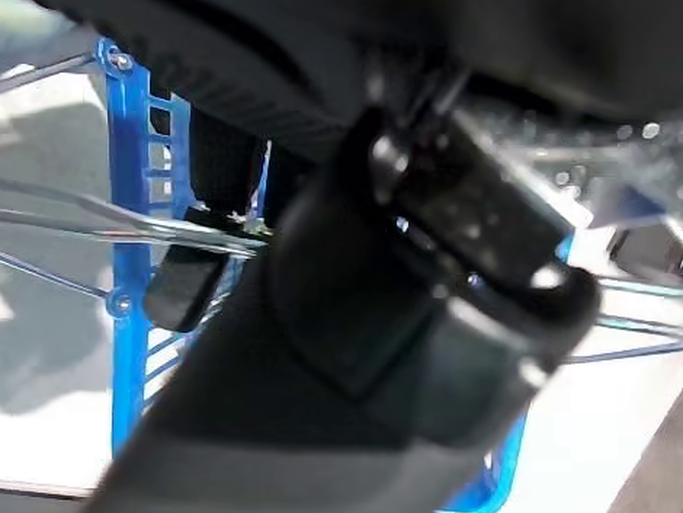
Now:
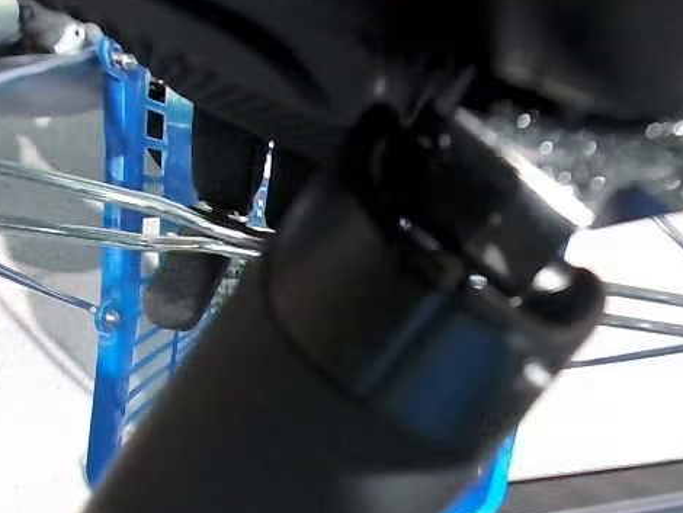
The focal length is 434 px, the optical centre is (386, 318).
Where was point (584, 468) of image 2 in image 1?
out of view
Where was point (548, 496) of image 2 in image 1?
out of view
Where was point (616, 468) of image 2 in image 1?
out of view
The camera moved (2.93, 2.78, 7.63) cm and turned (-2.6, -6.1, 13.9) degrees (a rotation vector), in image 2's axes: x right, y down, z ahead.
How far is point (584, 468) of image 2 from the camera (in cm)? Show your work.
In image 1: out of view, so can't triangulate
Estimated depth ≈ 78.6 cm
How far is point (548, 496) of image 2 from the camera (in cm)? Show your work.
In image 1: out of view, so can't triangulate
Estimated depth ≈ 72.2 cm
